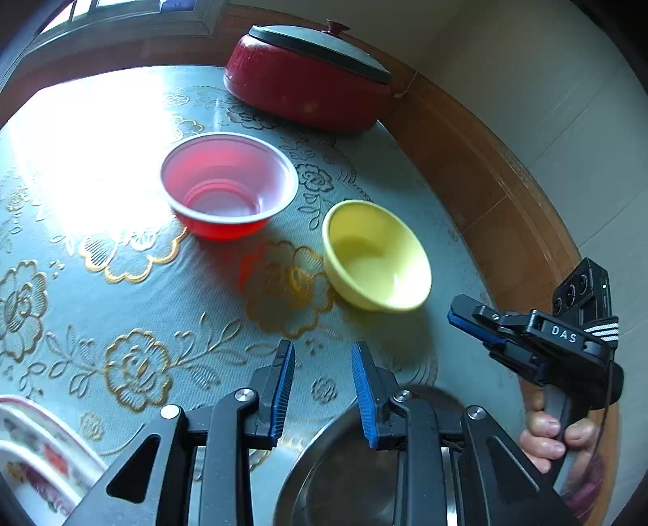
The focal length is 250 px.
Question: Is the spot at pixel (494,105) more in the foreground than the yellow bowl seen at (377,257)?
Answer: Nope

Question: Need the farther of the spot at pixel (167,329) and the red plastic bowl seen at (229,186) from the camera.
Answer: red plastic bowl seen at (229,186)

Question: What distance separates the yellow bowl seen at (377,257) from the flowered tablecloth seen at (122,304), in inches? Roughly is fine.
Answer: 10

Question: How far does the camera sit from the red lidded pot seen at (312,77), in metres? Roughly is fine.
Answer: 0.28

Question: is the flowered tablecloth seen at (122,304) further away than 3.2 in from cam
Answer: Yep

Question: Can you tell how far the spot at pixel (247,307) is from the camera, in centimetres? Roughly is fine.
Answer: 19

